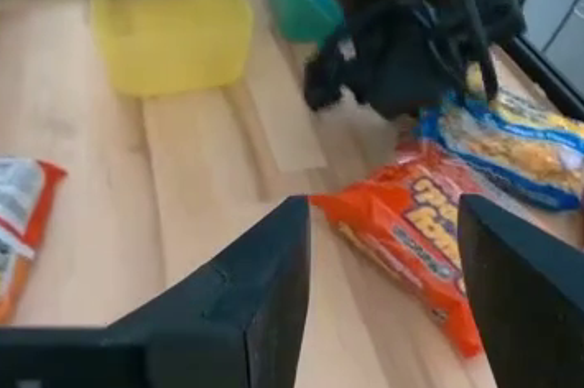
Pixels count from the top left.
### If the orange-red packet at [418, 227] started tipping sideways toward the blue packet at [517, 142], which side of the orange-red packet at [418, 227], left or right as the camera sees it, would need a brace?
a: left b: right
b

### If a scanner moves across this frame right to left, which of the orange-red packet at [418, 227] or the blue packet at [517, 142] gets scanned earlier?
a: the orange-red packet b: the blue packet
b

